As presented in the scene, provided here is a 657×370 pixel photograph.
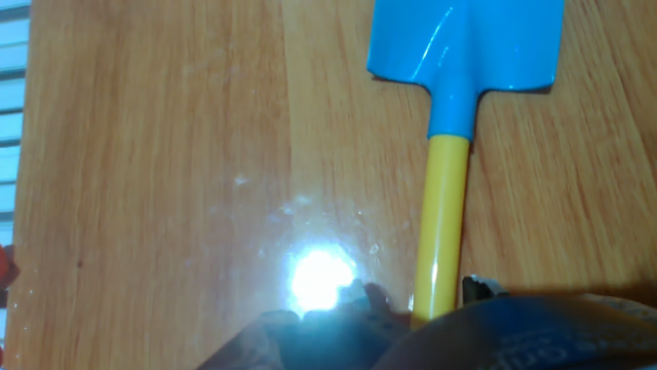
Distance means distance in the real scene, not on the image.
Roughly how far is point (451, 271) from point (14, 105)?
0.909ft

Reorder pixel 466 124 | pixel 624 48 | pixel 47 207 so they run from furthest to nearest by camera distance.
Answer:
pixel 47 207
pixel 624 48
pixel 466 124

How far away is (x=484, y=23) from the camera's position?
0.809 ft

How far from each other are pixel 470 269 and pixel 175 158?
0.566 feet

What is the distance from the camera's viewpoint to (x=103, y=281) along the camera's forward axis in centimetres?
25.5

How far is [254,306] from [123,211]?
93 mm

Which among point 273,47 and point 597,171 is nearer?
point 597,171

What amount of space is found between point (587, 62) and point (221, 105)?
0.203 m

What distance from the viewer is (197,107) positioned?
0.272 m

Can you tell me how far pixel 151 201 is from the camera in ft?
0.859

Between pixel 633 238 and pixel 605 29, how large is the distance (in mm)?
113

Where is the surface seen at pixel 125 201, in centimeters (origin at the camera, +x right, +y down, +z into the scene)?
(-11.8, 0.8, 26.4)

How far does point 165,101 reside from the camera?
10.83 inches

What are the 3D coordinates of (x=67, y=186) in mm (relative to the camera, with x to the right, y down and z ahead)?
(-155, -1, 271)

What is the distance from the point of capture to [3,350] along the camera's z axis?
9.93 inches

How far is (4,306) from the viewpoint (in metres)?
0.258

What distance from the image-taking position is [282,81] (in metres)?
0.269

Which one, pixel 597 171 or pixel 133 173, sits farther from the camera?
pixel 133 173

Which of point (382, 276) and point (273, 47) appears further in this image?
point (273, 47)

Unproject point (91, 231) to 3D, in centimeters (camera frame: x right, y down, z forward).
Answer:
(-13.7, 2.5, 26.2)

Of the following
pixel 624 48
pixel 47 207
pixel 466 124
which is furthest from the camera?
pixel 47 207

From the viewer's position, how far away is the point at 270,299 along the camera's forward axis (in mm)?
242

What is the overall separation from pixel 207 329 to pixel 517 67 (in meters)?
0.211
